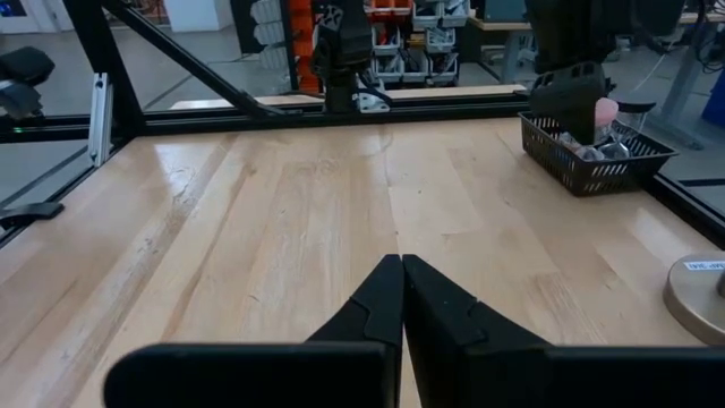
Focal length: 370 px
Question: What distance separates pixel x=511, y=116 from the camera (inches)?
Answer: Estimated at 25.4 in.

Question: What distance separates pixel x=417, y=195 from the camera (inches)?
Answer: Estimated at 17.5 in.

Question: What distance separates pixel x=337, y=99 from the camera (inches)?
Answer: Estimated at 24.5 in.

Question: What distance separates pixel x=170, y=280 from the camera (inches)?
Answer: Estimated at 13.4 in.

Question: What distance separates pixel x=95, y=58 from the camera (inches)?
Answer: Estimated at 21.8 in.

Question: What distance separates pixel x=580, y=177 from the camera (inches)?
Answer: Estimated at 16.4 in.

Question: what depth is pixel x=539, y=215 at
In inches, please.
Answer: Roughly 15.7 in.

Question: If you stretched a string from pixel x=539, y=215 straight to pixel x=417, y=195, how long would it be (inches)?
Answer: Roughly 5.4 in.

